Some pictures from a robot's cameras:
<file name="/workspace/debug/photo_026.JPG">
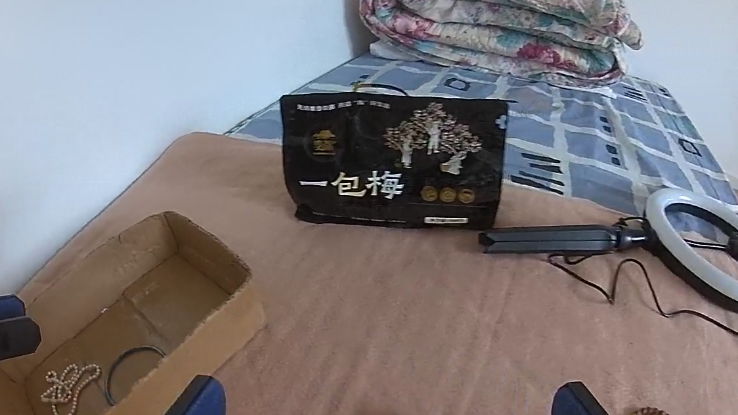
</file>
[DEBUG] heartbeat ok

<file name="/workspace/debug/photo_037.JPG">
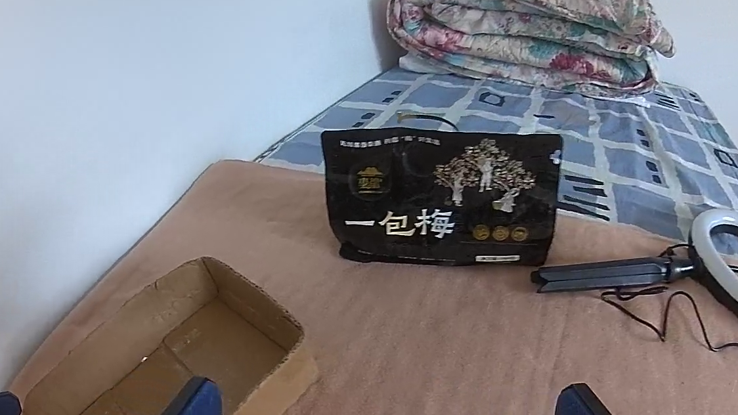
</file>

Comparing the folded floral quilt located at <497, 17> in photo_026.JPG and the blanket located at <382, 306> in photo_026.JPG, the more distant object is the folded floral quilt.
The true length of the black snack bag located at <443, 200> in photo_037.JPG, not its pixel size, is 234 mm.
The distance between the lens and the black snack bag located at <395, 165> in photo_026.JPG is 415 mm.
